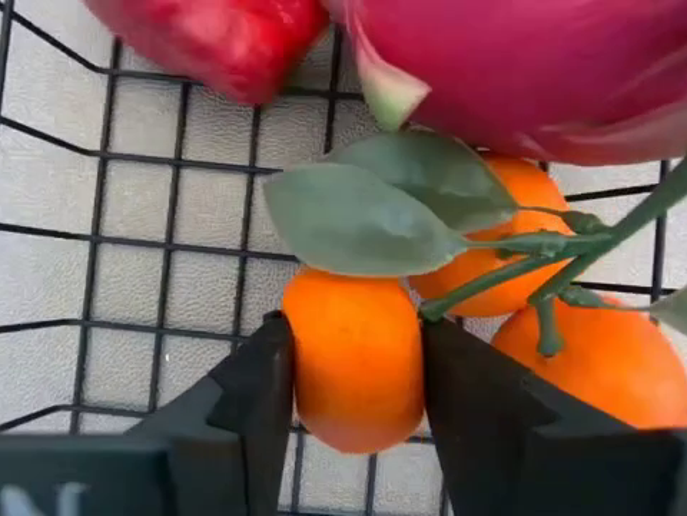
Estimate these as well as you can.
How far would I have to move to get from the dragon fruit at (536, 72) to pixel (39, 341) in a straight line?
0.160 m.
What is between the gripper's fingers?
An orange toy fruit
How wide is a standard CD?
About 12 cm
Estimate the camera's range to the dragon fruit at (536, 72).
0.082 m.
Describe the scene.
A black wire basket sits on a pale, textured surface and holds several artificial-looking fruits. Three orange ones are on a green stem with leaves, with a red item and a large pinkish-red one near the top. Dark gripper fingers reach in from the bottom edge.
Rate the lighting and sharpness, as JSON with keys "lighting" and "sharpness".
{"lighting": "bright", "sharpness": "slightly soft"}
